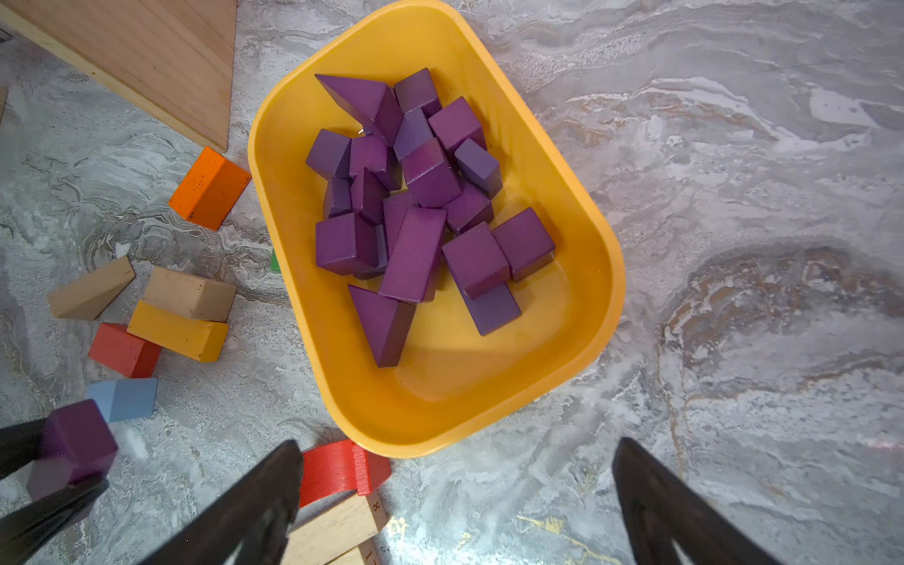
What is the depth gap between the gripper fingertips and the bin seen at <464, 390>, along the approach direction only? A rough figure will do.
9 cm
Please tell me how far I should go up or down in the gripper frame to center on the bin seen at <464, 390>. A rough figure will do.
down: 7 cm
